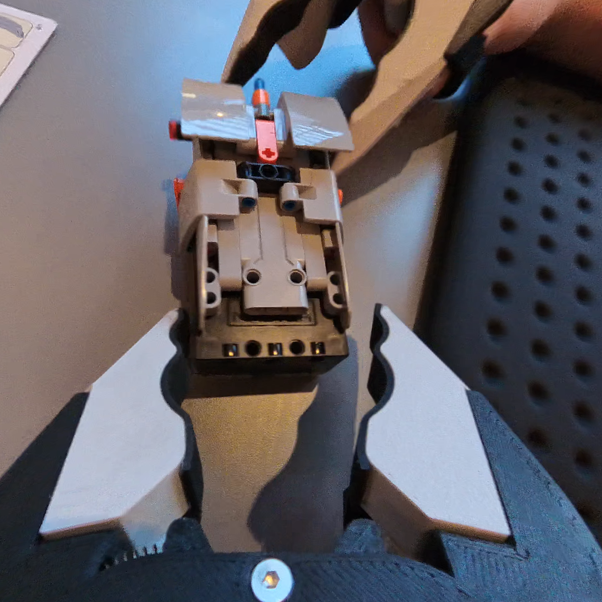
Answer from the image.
Find the distance between the surface at [130, 45] and the camera. Report lengths in mm. Number only.
220
Find the distance between the surface at [547, 231] and the camera. Report lengths in mm. Number only.
201
Find the distance between the surface at [221, 543] and the camera. Report lengths in mm. Number only.
119
Find the distance between the surface at [116, 315] and the camera. Report lengths in mm. Number only.
147
Find the distance between the surface at [42, 484] and the camera. Report lengths in mm. Number only.
61
